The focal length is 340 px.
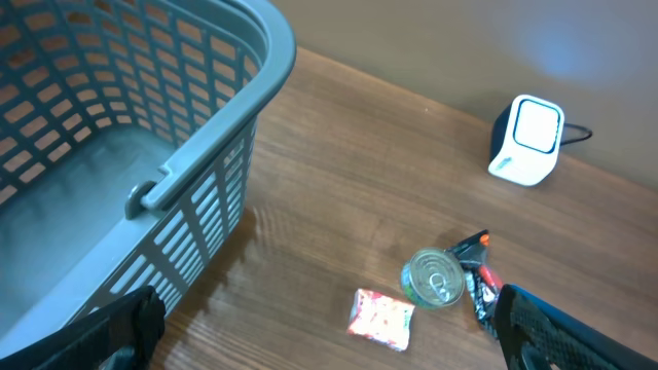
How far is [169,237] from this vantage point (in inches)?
8.78

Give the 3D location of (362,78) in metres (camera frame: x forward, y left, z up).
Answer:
(0.633, -0.063, 0.204)

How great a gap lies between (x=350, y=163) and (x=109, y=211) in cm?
33.3

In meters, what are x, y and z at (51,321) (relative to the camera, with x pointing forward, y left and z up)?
(0.133, 0.112, -0.055)

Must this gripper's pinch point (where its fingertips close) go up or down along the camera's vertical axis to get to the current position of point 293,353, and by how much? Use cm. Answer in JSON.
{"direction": "down", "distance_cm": 16.1}

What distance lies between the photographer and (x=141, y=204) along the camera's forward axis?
0.511 ft

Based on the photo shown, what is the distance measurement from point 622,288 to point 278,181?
544 millimetres

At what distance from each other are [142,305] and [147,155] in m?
0.414

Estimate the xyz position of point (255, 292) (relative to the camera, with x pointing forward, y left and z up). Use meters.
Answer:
(0.412, 0.091, -0.132)

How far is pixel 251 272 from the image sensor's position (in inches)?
16.63

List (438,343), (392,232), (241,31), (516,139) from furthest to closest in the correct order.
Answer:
(516,139) > (392,232) > (438,343) > (241,31)

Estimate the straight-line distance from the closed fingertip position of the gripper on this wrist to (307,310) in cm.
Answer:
33.9

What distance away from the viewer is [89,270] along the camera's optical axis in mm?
145

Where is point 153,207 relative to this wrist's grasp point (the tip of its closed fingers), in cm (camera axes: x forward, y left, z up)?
(6.0, 8.1, 2.4)

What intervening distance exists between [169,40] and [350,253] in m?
0.327

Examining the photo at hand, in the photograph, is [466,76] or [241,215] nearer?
[241,215]

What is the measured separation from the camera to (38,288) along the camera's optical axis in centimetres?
35.0

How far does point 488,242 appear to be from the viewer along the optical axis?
1.644 ft

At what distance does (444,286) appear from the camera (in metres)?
0.422

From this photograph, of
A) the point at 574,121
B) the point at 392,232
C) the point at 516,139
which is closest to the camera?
the point at 392,232

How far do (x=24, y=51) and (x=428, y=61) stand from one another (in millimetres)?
552

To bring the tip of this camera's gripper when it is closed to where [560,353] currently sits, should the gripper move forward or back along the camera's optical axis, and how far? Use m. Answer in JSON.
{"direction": "back", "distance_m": 0.026}

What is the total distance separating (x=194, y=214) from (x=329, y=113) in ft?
1.237

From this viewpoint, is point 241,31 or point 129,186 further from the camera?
point 129,186

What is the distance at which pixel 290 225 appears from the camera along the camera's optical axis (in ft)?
1.518

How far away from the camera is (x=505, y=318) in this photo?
0.090 m

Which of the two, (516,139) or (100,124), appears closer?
(100,124)
